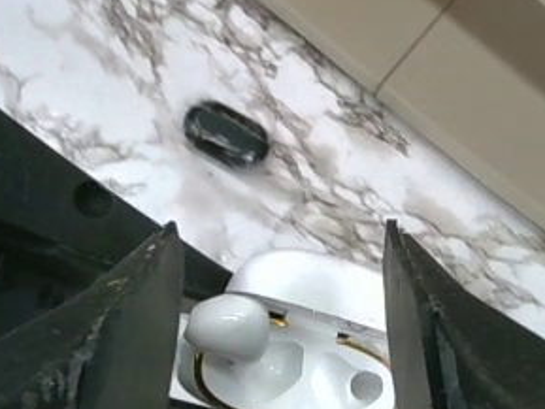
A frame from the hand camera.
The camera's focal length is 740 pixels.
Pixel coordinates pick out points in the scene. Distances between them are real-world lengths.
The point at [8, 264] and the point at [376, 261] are 16.1 in apart.
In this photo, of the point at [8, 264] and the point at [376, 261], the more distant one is the point at [376, 261].
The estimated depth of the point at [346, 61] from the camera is 22.7 in.
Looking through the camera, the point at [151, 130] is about 22.0 in away.
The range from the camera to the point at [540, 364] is 3.1 in.
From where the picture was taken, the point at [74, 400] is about 3.4 in away.
